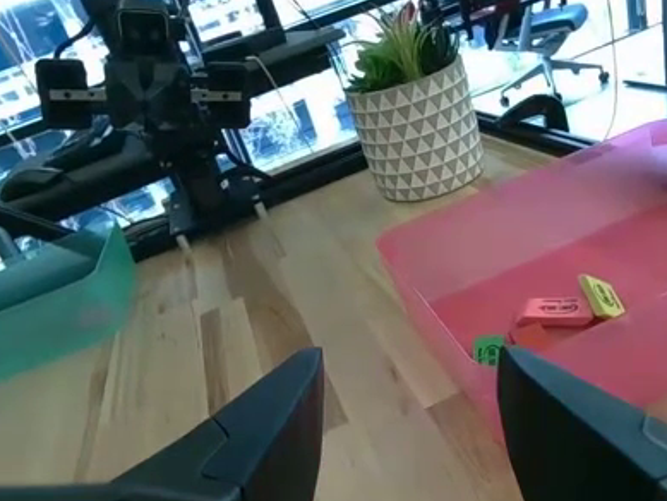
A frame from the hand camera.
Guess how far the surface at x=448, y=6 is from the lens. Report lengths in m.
Its depth is about 2.681 m.

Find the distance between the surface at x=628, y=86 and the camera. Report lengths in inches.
Somewhere near 140.4 in.

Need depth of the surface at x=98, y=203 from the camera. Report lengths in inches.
The surface at x=98, y=203 sits about 43.0 in away.

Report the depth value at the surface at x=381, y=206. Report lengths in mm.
Depth: 637 mm.

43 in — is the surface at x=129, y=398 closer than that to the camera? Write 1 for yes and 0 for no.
1

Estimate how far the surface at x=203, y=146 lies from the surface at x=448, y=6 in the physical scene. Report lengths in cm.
About 234.4 cm apart.

